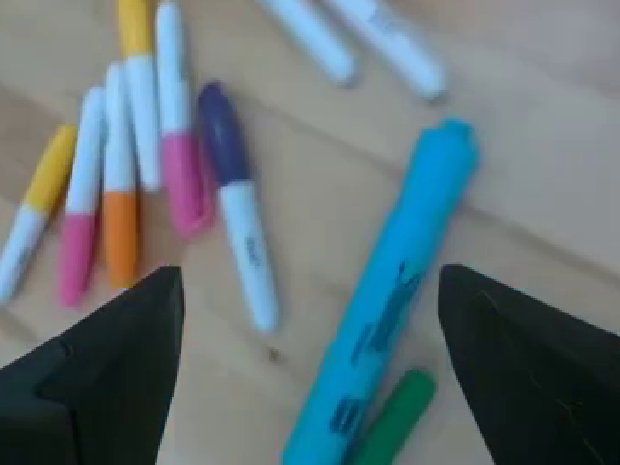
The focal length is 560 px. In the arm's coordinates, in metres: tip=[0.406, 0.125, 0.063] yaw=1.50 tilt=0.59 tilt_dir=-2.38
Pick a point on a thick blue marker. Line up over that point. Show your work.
Thick blue marker: pixel (378, 307)
Going straight down, the gripper lands at: (382, 256)
Offset right in the picture ≈ -0.001 m
Offset up in the picture ≈ -0.014 m
Picture right, in the arm's axes = (cos(yaw), sin(yaw)) = (cos(1.50), sin(1.50)) = (0.071, 0.997)
Picture up, in the arm's axes = (-sin(yaw), cos(yaw)) = (-0.997, 0.071)
Move = offset right × picture right + offset up × picture up = -0.001 × (0.071, 0.997) + (-0.014) × (-0.997, 0.071) = (0.014, -0.002) m
Target = tip + move = (0.406, 0.125) + (0.014, -0.002) = (0.420, 0.123) m
Distance to move = √(0.014² + (-0.002)²) = 0.014 m
Already lined up (within 0.02 m)? 0.014 < 0.02, so yes
